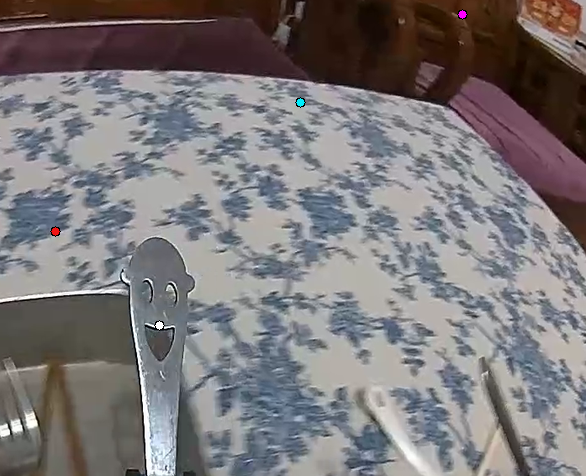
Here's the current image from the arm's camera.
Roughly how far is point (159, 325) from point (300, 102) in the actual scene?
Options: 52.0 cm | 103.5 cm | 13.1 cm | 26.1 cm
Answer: 52.0 cm
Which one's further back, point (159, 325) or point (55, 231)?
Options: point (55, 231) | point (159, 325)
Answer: point (55, 231)
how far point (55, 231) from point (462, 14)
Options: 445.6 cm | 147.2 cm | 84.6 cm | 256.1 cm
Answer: 147.2 cm
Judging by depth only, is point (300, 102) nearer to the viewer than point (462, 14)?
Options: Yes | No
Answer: Yes
